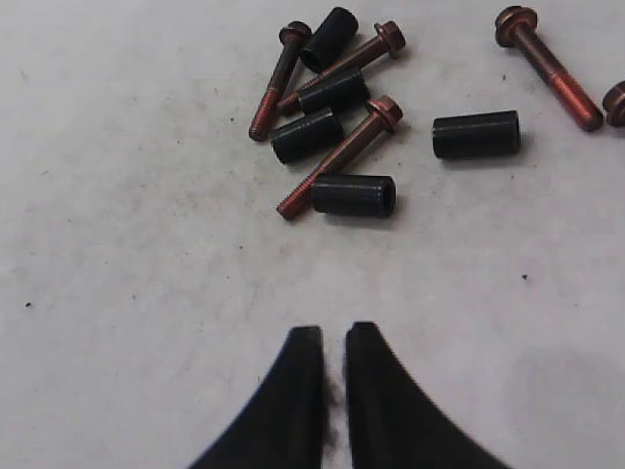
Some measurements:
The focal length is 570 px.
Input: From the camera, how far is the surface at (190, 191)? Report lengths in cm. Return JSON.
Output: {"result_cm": 28}
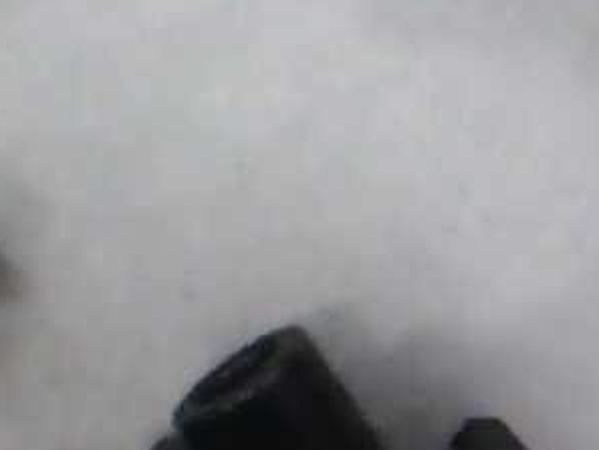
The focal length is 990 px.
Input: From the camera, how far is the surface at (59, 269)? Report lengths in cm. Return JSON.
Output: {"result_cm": 10}
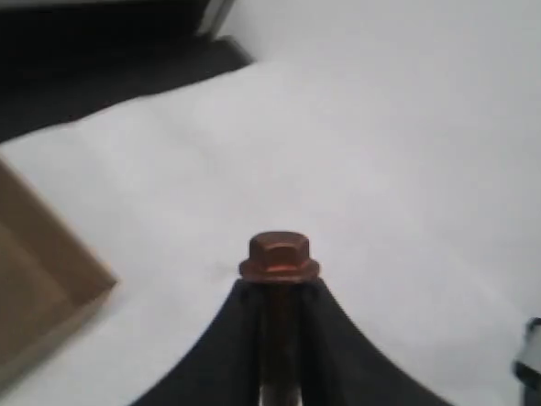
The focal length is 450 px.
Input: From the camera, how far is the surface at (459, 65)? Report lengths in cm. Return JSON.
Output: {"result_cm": 54}
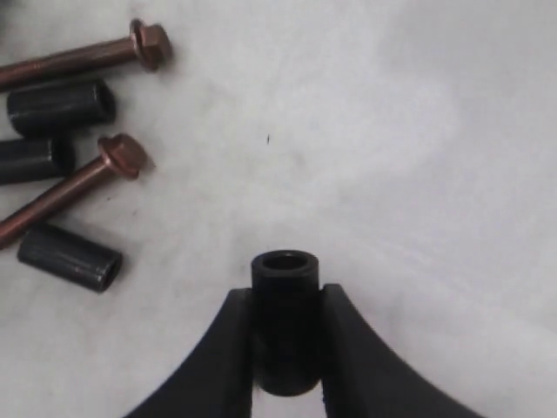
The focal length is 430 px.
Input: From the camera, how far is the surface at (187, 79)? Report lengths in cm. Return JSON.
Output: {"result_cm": 16}
